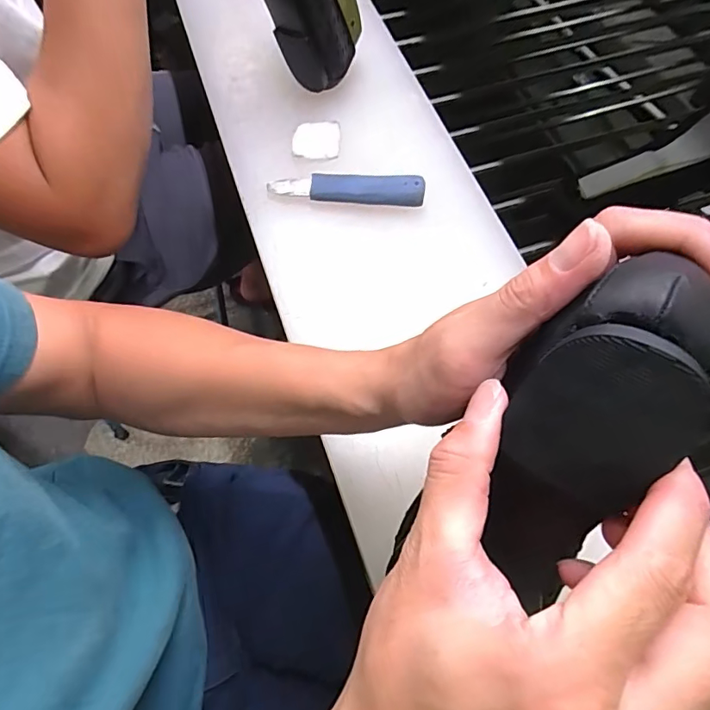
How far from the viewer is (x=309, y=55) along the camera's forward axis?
52.6 centimetres

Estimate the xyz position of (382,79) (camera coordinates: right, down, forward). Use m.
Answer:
(0.032, -0.322, 0.577)

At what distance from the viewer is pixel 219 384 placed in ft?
1.013

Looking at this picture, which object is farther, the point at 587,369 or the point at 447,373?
the point at 447,373

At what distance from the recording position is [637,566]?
0.474 feet

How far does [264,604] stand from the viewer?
43.6 centimetres

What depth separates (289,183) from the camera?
1.678ft

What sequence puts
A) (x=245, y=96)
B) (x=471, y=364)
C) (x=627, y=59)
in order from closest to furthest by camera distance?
(x=471, y=364)
(x=245, y=96)
(x=627, y=59)

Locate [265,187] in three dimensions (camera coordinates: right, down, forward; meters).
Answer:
(-0.092, -0.172, 0.505)

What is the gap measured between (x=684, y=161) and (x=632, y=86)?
1.832 ft

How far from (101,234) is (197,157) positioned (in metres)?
0.337

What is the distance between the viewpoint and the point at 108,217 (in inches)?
15.53

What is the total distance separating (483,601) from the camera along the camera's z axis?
16.7 centimetres

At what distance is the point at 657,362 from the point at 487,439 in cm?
6.3

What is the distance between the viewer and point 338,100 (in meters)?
0.563

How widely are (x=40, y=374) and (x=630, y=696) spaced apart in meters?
0.325

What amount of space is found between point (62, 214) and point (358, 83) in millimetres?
360

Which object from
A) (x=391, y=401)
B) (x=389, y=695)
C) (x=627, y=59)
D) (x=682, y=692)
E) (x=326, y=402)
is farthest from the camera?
(x=627, y=59)

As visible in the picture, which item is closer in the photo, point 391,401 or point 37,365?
point 391,401

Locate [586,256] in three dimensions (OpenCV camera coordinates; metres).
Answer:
(0.082, -0.035, 0.175)

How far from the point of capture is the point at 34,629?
9.44 inches

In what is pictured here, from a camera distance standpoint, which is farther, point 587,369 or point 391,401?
point 391,401
